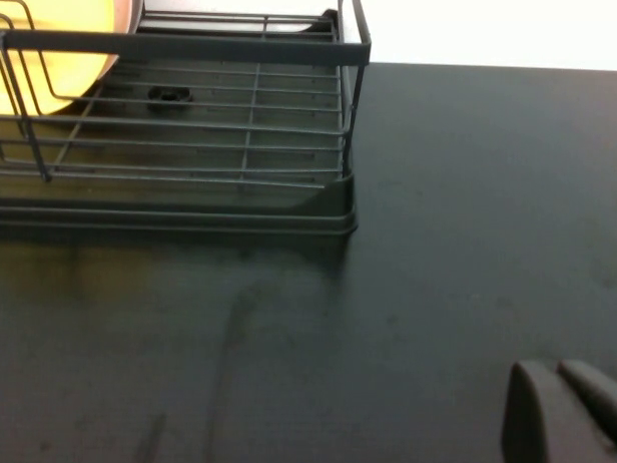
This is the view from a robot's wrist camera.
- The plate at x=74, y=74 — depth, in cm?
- 51.2 centimeters.
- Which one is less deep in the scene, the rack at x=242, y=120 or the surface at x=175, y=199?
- The surface at x=175, y=199.
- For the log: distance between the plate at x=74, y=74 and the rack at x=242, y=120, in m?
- 0.143 meters.
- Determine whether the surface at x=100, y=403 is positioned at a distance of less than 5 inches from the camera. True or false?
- False.
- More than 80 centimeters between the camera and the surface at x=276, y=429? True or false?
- False.
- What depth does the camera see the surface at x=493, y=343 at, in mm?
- 358 millimeters.
